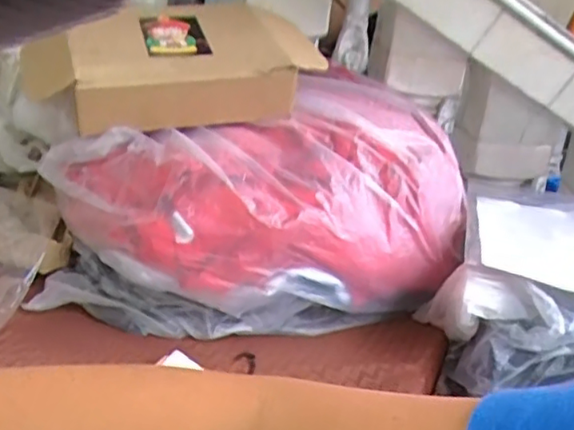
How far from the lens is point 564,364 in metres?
0.694

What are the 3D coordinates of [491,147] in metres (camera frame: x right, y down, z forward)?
(0.346, -0.115, 1.078)

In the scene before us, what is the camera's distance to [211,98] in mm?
754

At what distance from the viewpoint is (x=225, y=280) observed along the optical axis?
0.681 meters

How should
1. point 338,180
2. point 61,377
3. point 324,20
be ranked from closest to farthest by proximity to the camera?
point 61,377 < point 338,180 < point 324,20

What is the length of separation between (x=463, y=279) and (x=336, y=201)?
0.542ft

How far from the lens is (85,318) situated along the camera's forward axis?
29.56 inches

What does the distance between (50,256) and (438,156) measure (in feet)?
1.725

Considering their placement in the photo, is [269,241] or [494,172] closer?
[269,241]

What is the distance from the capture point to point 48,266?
77.4 centimetres

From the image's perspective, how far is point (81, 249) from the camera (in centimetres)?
76.2

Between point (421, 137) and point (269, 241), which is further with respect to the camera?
point (421, 137)

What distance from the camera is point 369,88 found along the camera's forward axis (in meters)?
0.946

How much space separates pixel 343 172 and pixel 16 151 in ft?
1.409

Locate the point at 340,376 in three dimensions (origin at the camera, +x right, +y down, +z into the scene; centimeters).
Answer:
(6.3, 19.0, 73.8)

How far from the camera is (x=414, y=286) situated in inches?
31.67

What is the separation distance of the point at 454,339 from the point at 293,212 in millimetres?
301

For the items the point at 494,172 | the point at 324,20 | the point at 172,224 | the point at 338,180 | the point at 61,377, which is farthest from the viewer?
the point at 494,172

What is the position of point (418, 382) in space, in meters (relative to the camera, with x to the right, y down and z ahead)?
(0.158, 0.202, 0.759)

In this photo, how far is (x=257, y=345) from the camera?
74.2cm

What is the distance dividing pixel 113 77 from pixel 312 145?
0.821 feet

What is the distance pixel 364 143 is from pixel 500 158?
1.311 feet

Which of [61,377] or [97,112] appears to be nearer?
[61,377]
